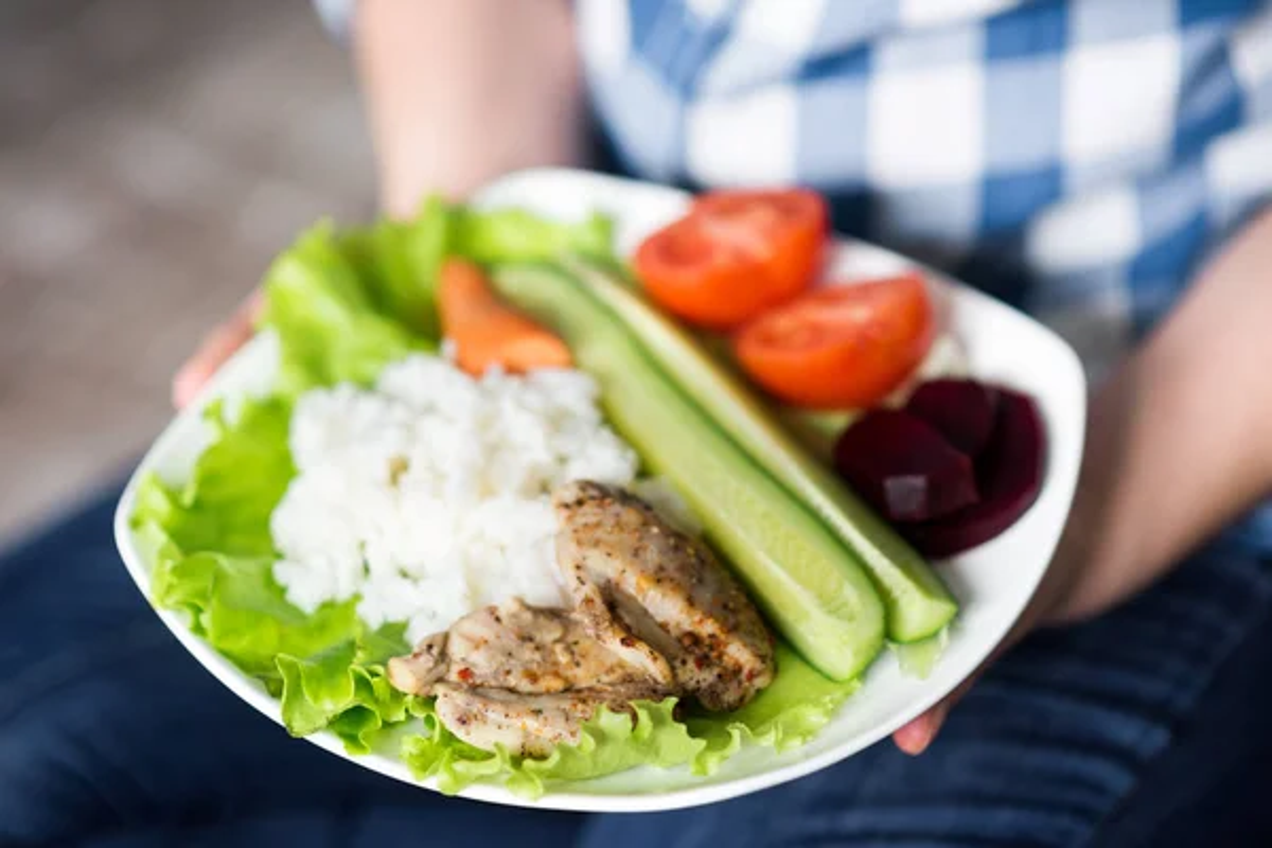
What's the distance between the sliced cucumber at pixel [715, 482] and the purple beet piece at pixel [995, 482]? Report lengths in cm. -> 7.5
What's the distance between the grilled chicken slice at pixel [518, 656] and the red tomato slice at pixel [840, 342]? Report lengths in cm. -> 14.5
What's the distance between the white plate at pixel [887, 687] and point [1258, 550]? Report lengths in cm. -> 18.4
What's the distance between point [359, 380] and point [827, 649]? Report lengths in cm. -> 17.0
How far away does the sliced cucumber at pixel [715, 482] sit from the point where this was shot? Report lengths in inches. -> 22.7
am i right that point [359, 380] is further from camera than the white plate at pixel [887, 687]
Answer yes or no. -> yes
